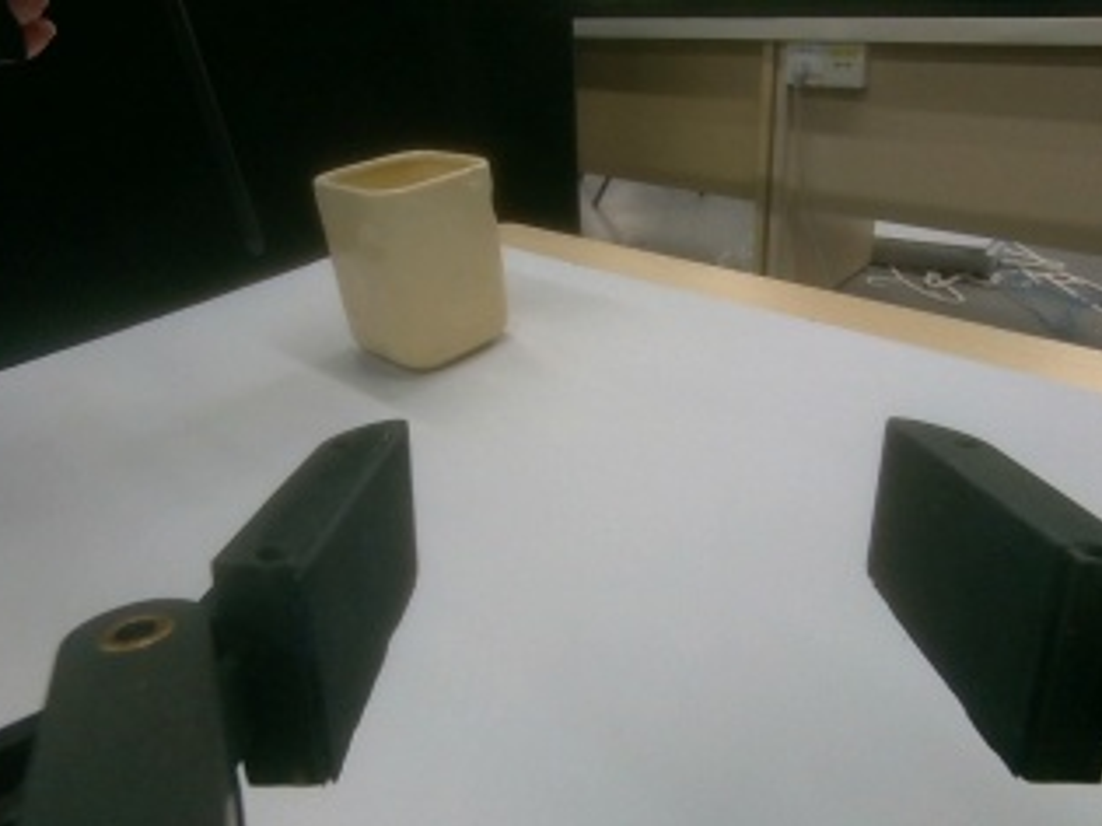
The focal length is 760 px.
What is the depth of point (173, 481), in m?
0.36
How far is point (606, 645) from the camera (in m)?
0.26
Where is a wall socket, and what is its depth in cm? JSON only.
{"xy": [820, 64], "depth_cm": 148.1}
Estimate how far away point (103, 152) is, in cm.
65.0
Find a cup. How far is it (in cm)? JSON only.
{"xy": [404, 201], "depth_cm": 39.3}
